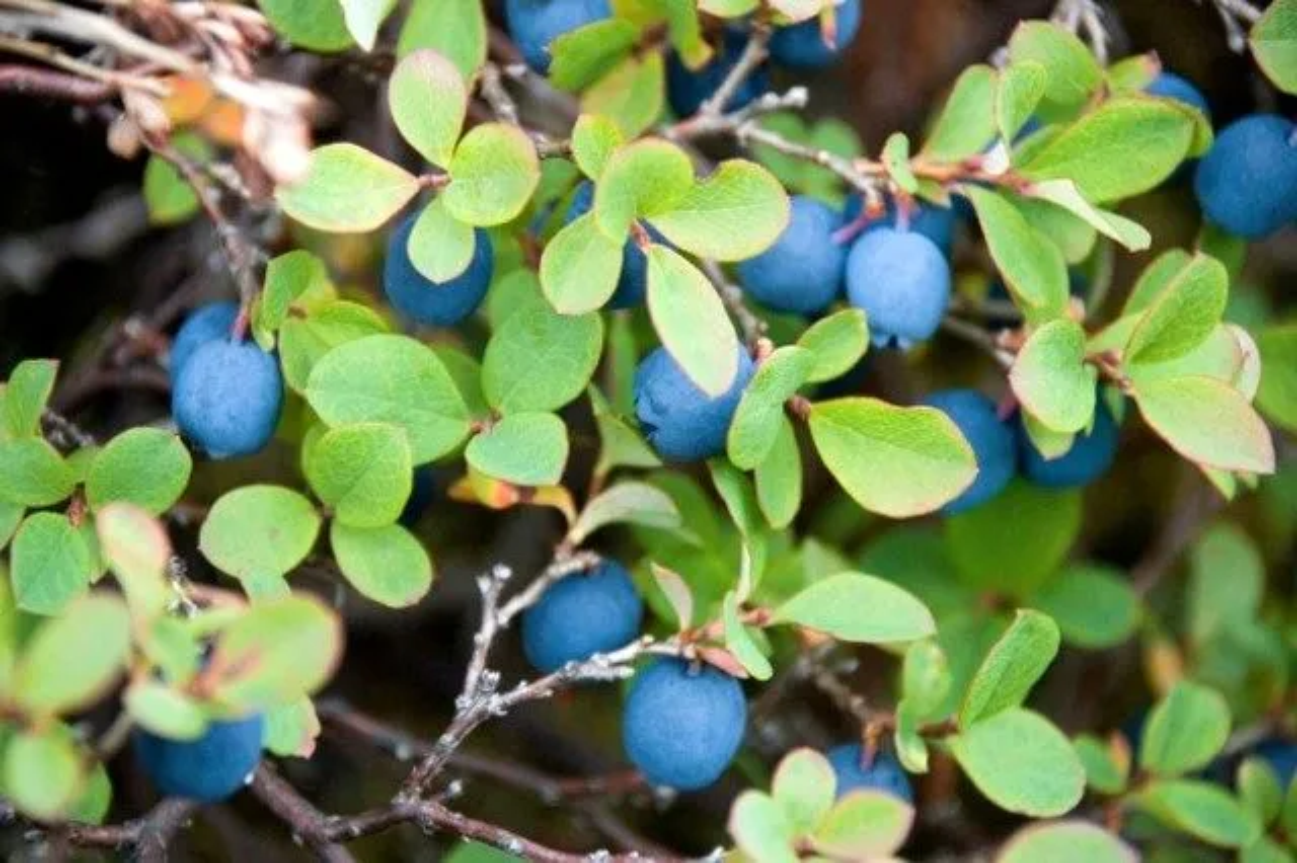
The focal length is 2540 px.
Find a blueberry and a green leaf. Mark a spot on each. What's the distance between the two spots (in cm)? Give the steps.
Blueberry: at (683, 724), depth ~ 17.8 cm
Green leaf: at (1117, 148), depth ~ 18.9 cm
Offset in the image plane ~ 5.3 cm
Depth offset = 18.9 - 17.8 = 1.1 cm
Straight-line distance = sqrt(offset in the image plane**2 + depth offset**2) = sqrt(5.3**2 + 1.1**2) = 5.4 cm
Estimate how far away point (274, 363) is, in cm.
18.3
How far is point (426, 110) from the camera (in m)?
0.176
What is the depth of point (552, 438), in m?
0.178
